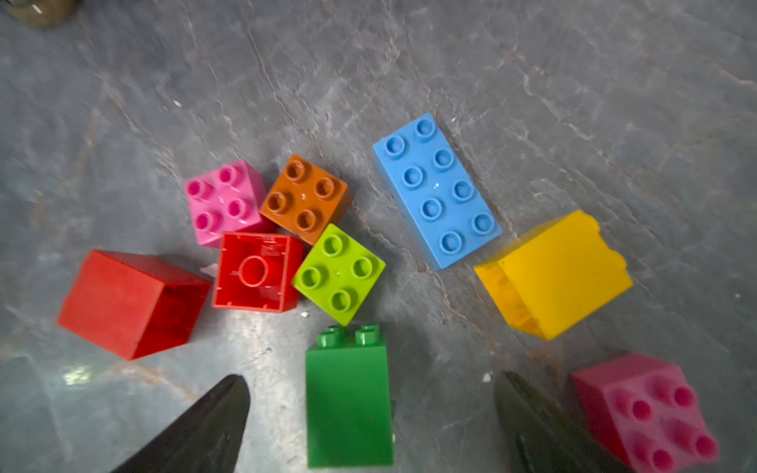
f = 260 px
Input: Would you say my fingertips are to the left of the pink brick located at column 224, row 194?
a. No b. Yes
Output: a
Input: To end up at the yellow brick located at column 556, row 274, should the blue brick located at column 422, row 170 be nudged left or right?
a. right b. left
Output: a
Input: On screen, must the pink brick located at column 224, row 194 move down or up to reach the yellow brick located at column 556, row 274?
a. down b. up
Output: a
Input: If you start at the blue brick located at column 422, row 170 and move toward the yellow brick located at column 556, row 274 in the picture, do you go down or up?
a. up b. down
Output: b
